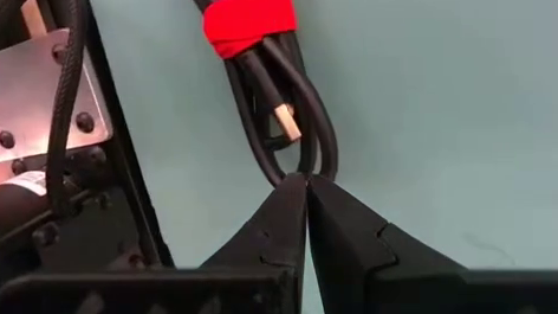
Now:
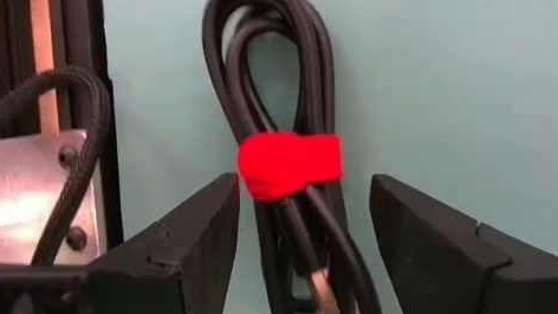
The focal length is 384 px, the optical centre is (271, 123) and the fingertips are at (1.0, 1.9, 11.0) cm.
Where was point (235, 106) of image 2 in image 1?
out of view
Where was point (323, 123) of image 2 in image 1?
out of view
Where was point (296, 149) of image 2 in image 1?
[251, 9]
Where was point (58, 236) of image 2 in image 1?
[64, 124]
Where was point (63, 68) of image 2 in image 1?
out of view
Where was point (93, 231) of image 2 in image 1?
[97, 112]
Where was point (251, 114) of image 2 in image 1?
out of view
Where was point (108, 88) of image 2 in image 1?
out of view
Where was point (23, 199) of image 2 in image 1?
[31, 98]
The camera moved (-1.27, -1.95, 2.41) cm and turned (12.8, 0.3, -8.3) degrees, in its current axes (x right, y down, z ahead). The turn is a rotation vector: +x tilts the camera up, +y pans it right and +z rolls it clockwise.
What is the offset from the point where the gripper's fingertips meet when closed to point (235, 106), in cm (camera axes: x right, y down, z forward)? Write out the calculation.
In image 1: out of view, so can't triangulate
Estimated depth ≈ 13.2 cm
Right of the camera = (x − centre x) × depth ÷ focal length = (235 − 271) × 13.2 ÷ 384 = -1.2 cm
Down from the camera = (y − centre y) × depth ÷ focal length = (106 − 123) × 13.2 ÷ 384 = -0.6 cm
Offset = (right, down, depth) − fingertips = (-1.2, -0.6, 13.2) − (1.0, 1.9, 11.0) = (-2.2, -2.5, 2.2) cm
Between the fingers? no
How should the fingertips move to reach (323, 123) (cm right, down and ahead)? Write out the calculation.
In image 1: out of view, so can't triangulate
Estimated depth ≈ 12.8 cm
Right of the camera = (x − centre x) × depth ÷ focal length = (323 − 271) × 12.8 ÷ 384 = 1.7 cm
Down from the camera = (y − centre y) × depth ÷ focal length = (123 − 123) × 12.8 ÷ 384 = 0.0 cm
Offset = (right, down, depth) − fingertips = (1.7, 0.0, 12.8) − (1.0, 1.9, 11.0) = (0.7, -1.9, 1.8) cm
Between the fingers? no
